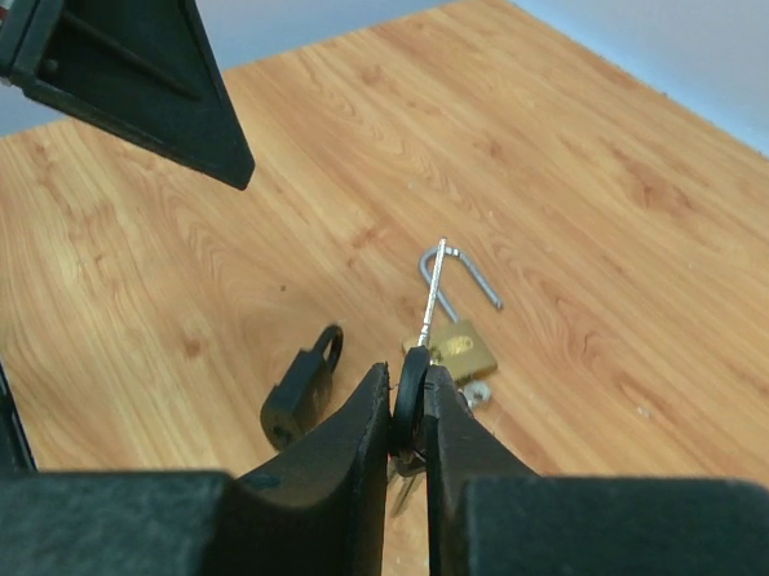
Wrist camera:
**What's the overall length of the black padlock (meters)?**
Maybe 0.087 m.

**How far does the camera sit from the black padlock (meters)?**
About 0.326 m from the camera.

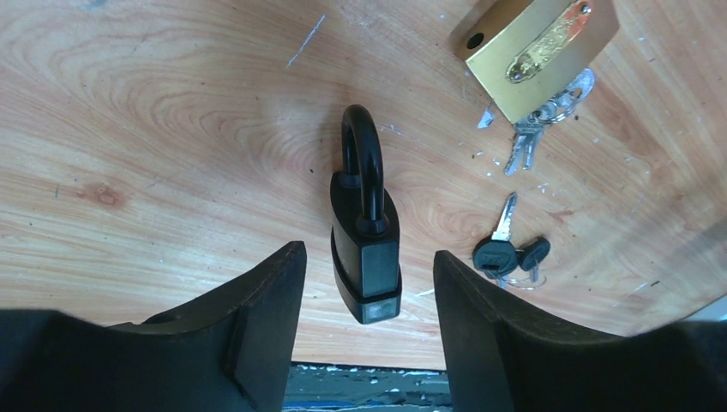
**How far does the camera sit from the key located at (536, 251) (meters)?**
About 0.260 m from the camera.

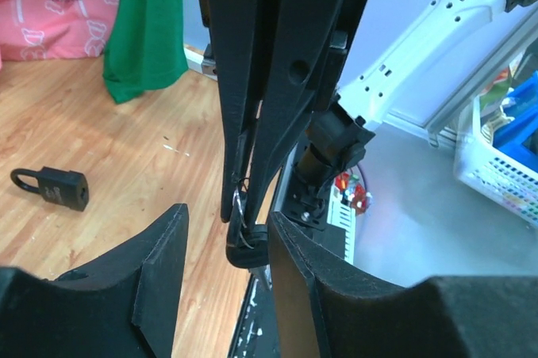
**How far does the camera sit from the padlock (meters)?**
About 0.392 m from the camera.

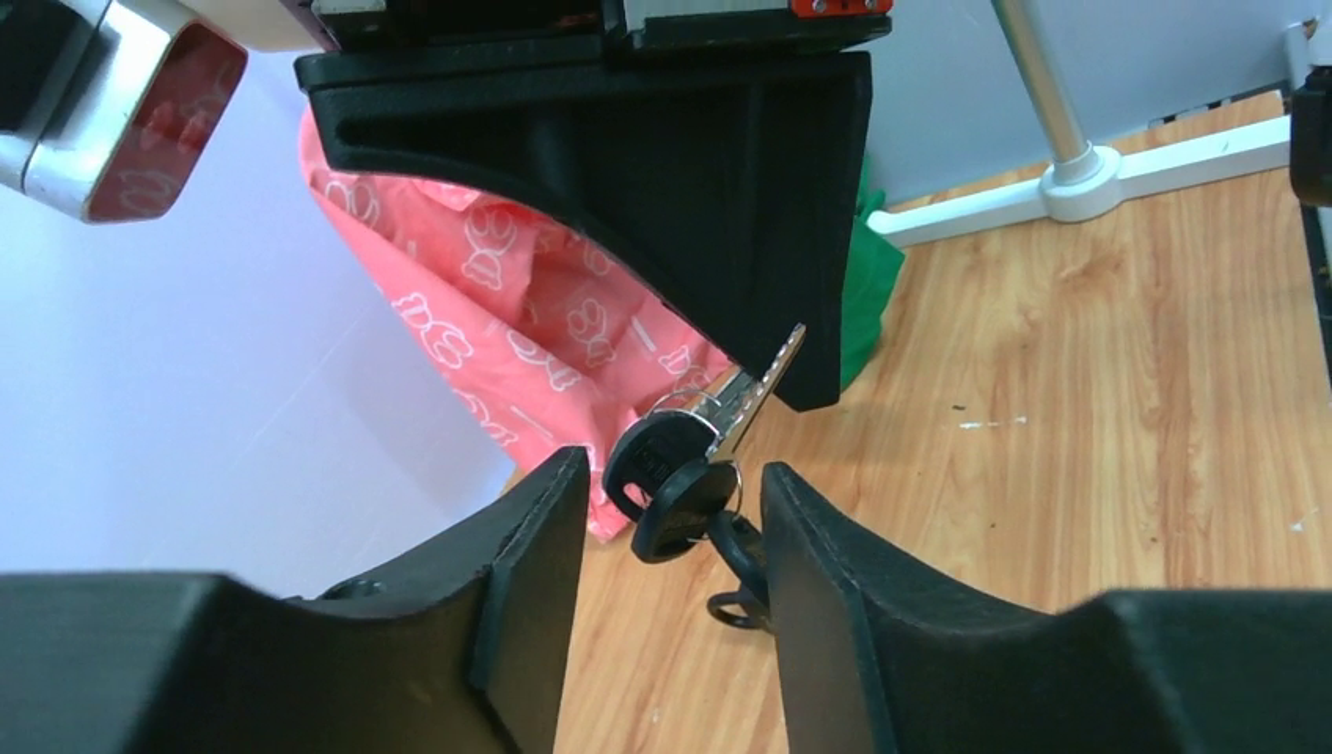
**How far does the camera sit from the key located at (691, 498) (meters)?**
About 0.157 m from the camera.

